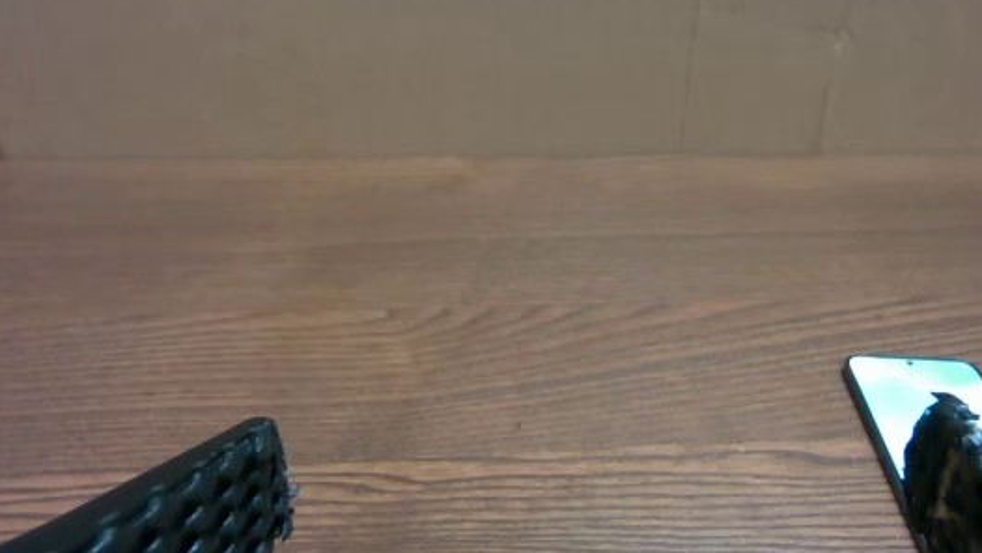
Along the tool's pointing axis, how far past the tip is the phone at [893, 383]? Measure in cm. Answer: 19.2 cm
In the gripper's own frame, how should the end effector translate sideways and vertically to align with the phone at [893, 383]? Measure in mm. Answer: 170 mm to the right and 146 mm down
